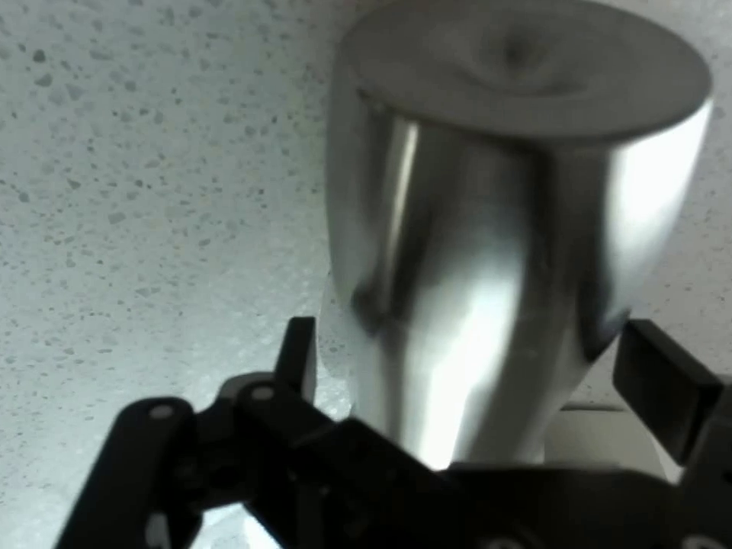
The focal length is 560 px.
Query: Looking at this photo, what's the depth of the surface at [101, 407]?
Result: 10 in.
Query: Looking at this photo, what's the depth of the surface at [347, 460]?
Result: 3 in.
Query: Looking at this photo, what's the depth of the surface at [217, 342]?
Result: 9 in.
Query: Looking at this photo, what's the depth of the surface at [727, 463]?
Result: 3 in.
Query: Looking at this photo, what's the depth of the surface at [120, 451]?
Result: 4 in.
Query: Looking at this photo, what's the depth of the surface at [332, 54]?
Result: 6 in.
